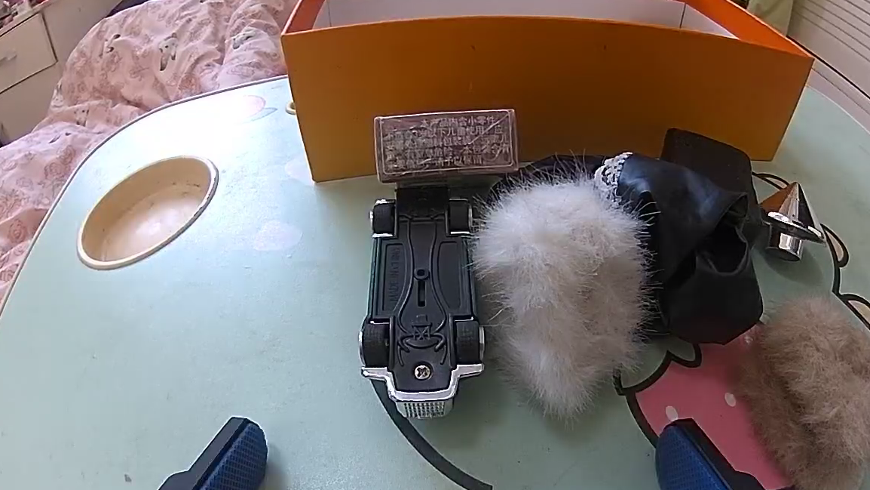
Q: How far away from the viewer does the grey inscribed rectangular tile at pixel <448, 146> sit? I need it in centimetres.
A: approximately 12.4 centimetres
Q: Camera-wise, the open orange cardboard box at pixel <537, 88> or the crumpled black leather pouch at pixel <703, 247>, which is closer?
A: the crumpled black leather pouch
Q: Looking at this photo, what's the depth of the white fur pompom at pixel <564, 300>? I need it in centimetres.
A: approximately 9.7 centimetres
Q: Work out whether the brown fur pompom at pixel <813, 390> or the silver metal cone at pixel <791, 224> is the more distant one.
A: the silver metal cone
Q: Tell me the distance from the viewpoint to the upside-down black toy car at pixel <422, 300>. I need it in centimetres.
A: approximately 11.5 centimetres
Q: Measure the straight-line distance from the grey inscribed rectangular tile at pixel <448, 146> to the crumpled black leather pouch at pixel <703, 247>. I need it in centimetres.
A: approximately 7.3 centimetres
